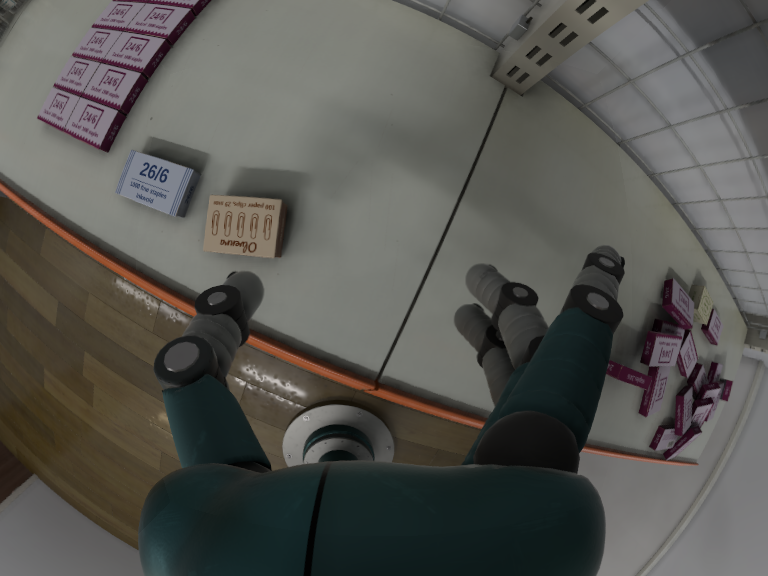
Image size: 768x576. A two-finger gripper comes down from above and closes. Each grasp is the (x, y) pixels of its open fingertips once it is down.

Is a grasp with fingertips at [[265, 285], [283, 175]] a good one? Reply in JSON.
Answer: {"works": true}

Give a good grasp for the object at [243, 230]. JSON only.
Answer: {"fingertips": [[244, 271], [255, 184]]}

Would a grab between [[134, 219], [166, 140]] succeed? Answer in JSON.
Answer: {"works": true}

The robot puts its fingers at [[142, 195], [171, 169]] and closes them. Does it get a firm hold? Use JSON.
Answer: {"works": false, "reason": "too_narrow"}

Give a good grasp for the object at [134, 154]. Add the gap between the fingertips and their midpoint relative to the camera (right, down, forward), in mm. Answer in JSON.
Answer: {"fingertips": [[145, 220], [173, 148]], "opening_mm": 57, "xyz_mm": [-165, -77, 183]}

